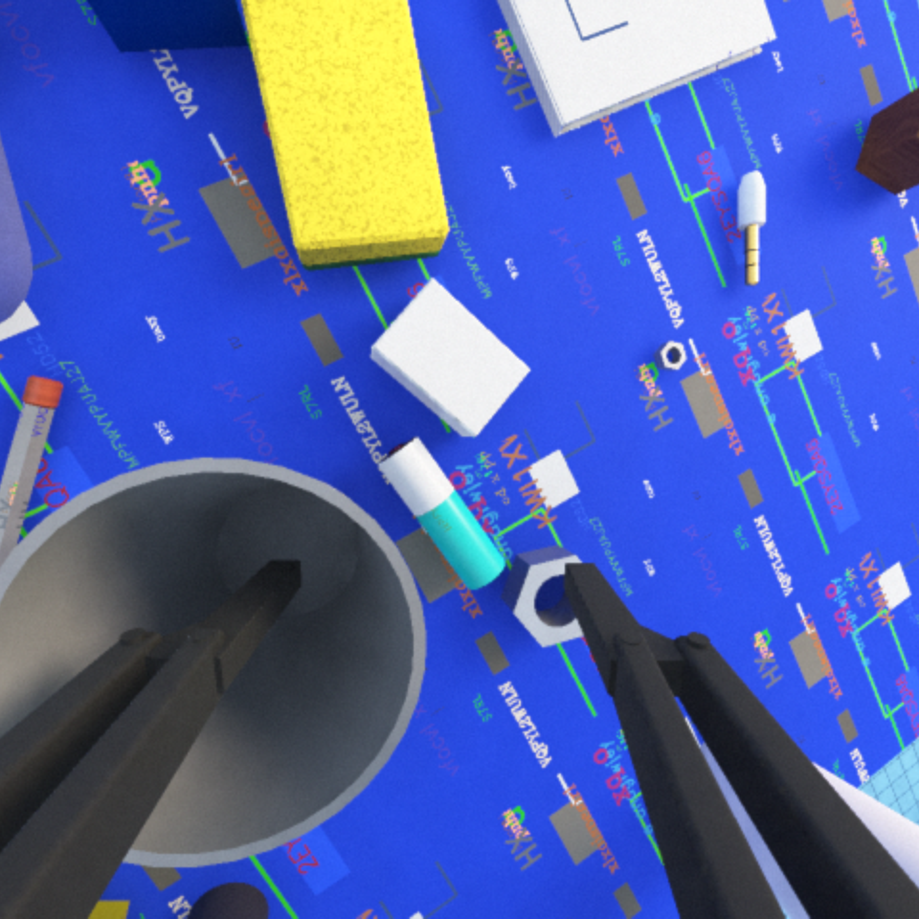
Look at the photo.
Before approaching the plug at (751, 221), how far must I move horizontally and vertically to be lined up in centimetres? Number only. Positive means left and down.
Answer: [-15.5, -13.4]
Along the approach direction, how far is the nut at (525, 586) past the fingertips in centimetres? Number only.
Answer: 5.4
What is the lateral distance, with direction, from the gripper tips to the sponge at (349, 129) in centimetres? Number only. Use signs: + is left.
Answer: +3.3
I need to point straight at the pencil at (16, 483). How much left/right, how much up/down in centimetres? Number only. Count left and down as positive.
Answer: [+15.5, -2.2]
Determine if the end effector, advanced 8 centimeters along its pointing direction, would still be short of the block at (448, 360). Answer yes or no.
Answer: no
